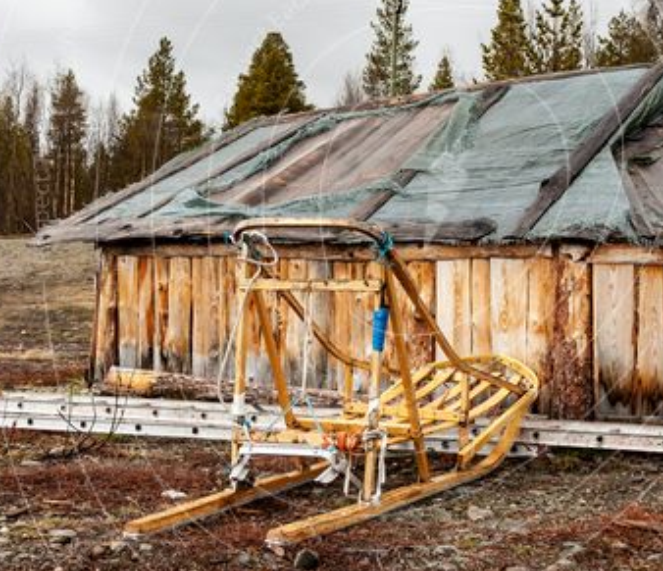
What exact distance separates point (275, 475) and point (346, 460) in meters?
1.11

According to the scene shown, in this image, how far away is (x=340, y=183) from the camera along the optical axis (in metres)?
11.0

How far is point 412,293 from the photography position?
229 inches

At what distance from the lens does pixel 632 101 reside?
9.51 metres

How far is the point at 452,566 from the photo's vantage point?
4.86m

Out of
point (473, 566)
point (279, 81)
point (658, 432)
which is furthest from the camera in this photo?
point (279, 81)

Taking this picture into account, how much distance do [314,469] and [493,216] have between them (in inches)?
122

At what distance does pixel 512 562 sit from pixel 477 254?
4350 mm

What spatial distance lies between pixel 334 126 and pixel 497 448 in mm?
6748

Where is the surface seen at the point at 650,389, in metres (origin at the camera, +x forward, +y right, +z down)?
(8.20, 2.74, 0.89)

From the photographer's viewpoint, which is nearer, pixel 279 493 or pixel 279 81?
pixel 279 493

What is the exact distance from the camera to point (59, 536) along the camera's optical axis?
5511 millimetres

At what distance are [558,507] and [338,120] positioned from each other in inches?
309

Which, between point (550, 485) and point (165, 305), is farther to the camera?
point (165, 305)

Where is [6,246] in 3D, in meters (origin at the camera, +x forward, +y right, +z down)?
(32.16, -10.08, -1.27)

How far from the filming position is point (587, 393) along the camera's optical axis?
27.4ft

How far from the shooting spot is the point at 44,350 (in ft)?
57.8

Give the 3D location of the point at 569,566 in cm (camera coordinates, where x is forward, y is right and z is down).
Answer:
(477, 117, 138)

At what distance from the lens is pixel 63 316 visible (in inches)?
903

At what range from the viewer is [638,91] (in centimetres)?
962

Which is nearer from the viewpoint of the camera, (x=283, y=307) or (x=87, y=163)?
(x=283, y=307)

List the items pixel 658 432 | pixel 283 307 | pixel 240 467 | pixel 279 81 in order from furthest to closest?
pixel 279 81 → pixel 283 307 → pixel 658 432 → pixel 240 467

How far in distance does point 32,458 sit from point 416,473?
3025mm
